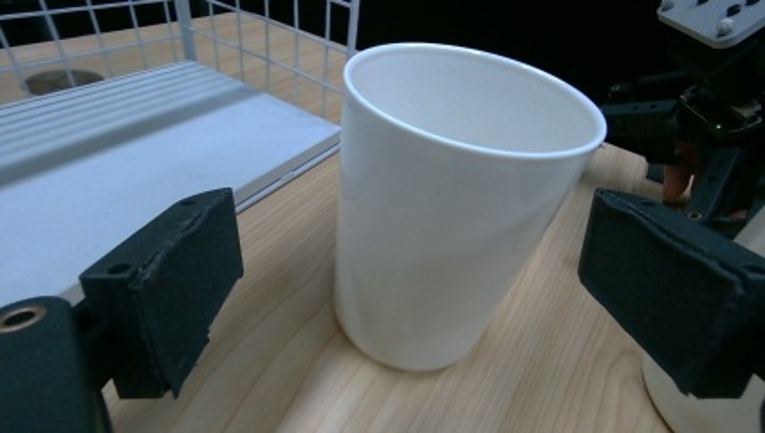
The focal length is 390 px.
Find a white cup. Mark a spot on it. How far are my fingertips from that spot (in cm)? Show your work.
Where the fingertips would meet: pixel (417, 223), depth ≈ 11.2 cm
White cup: pixel (451, 208), depth ≈ 9.8 cm
Forward = object depth - fingertip depth = 9.8 - 11.2 = -1.4 cm
Right of the fingertips ≈ 0.7 cm
Down from the fingertips ≈ -0.4 cm
Distance = sqrt(forward^2 + right^2 + down^2) = sqrt((-1.4)^2 + 0.7^2 + (-0.4)^2) = 1.6 cm
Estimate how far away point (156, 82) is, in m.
0.269
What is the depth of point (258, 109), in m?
0.262
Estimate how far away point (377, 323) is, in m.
0.137
